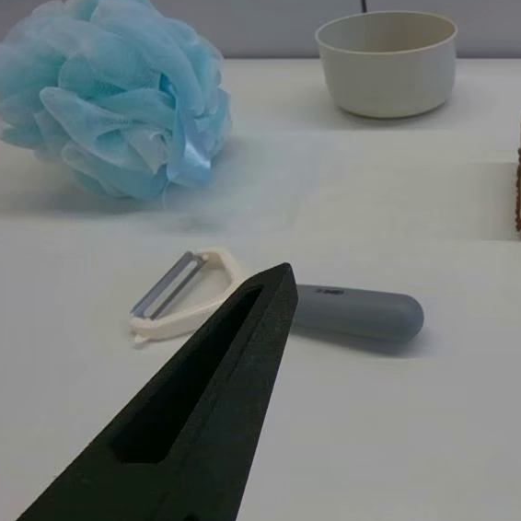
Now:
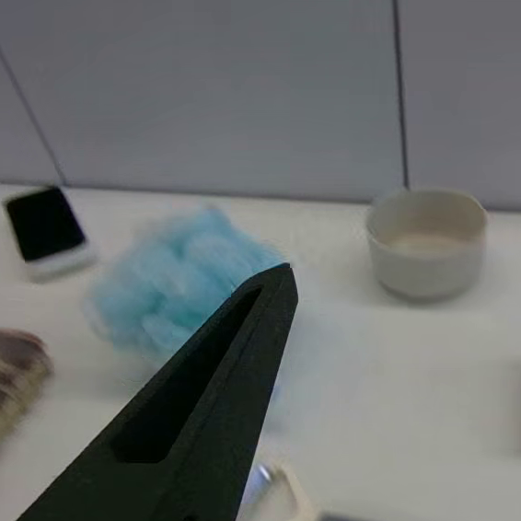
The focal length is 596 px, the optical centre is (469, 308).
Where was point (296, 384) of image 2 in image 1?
[239, 194]
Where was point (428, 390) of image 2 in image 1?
[395, 192]
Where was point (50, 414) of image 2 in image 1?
out of view
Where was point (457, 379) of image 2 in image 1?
[429, 182]
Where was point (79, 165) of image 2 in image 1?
out of view
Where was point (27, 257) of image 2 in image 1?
out of view
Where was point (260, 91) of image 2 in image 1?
out of view
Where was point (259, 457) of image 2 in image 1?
[190, 253]
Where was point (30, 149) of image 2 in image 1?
out of view
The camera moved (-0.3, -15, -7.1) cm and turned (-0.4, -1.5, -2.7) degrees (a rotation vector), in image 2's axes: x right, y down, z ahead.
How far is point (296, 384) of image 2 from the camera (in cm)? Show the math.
Same point in image 1: (239, 194)
Lens distortion: small
Corrected for the turn = (239, 194) rotated by (0.4, 1.5, 2.7) degrees = (262, 181)
Parallax in y = 181 − 384 = -203 px
Pixels from centre = 181 − 308 = -127 px
Depth = (focal length × move down − pixels from centre × move ahead) / parallax = (596 × (-15) − (-127) × (-7.1)) / (-203) = (-8940 − 901.7) / (-203) = -9841.7 / (-203) = 48.5 cm
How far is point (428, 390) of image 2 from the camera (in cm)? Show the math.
Same point in image 1: (395, 192)
Lens distortion: small
Corrected for the turn = (395, 192) rotated by (0.4, 1.5, 2.7) degrees = (416, 185)
Parallax in y = 185 − 390 = -205 px
Pixels from centre = 185 − 308 = -123 px
Depth = (focal length × move down − pixels from centre × move ahead) / parallax = (596 × (-15) − (-123) × (-7.1)) / (-205) = (-8940 − 873.3) / (-205) = -9813.3 / (-205) = 47.9 cm
